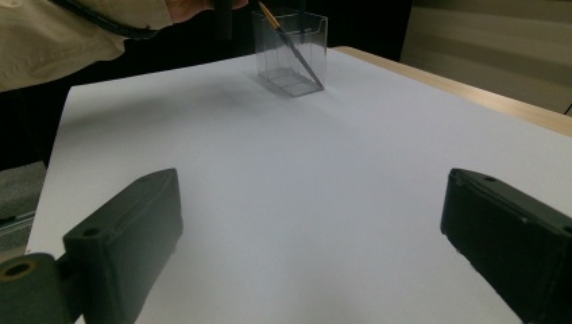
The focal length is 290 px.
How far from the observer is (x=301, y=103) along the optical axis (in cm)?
40.9

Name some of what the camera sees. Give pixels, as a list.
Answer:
- clear holder (292, 53)

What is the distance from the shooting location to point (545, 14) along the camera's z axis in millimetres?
1057

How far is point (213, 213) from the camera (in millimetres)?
241

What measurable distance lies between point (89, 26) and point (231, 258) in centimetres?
33.4

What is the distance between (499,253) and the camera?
73mm

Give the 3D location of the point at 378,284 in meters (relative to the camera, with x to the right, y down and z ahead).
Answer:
(0.058, 0.077, 0.182)

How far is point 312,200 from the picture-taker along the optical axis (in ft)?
0.813

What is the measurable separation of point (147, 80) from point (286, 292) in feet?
1.571

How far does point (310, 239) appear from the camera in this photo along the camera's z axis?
0.214 m

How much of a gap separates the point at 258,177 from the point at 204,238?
0.080 meters

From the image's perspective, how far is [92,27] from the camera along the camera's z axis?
0.349 metres

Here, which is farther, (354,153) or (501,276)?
(354,153)

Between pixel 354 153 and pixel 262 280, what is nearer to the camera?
pixel 262 280

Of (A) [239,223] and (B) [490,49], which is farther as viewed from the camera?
(B) [490,49]

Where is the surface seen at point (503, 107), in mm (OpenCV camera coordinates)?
(303, -75, 403)

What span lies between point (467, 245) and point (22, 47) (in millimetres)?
451

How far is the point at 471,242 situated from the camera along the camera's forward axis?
0.270 feet
